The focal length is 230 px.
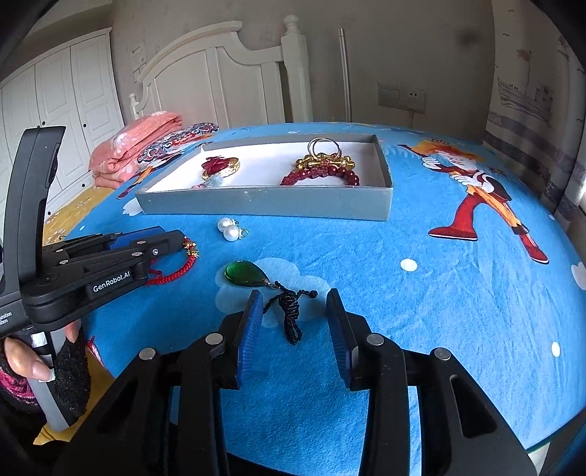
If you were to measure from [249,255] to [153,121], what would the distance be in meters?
1.28

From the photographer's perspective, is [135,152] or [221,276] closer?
[221,276]

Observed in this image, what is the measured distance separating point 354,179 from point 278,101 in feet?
2.60

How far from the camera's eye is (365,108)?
0.71 metres

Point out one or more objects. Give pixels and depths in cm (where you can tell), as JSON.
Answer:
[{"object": "black knotted cord", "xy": [289, 311]}, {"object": "green teardrop pendant", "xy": [244, 275], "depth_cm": 15.2}]

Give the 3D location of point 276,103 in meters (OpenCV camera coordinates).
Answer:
(-0.077, -0.584, 0.822)

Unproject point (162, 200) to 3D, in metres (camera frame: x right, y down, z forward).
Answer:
(-0.153, -0.048, 0.226)

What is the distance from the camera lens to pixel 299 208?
0.20 meters

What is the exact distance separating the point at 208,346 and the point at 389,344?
6.3 centimetres

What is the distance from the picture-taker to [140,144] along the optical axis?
2.997 ft

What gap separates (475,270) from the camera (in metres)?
0.13

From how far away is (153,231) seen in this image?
0.18 metres

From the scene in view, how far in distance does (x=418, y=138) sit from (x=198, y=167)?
16.70 inches

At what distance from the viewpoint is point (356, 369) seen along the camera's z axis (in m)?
0.06

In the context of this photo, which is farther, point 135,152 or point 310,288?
point 135,152

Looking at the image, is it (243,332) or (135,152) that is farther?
(135,152)

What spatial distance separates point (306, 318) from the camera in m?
0.13

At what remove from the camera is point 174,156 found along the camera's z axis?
0.45m
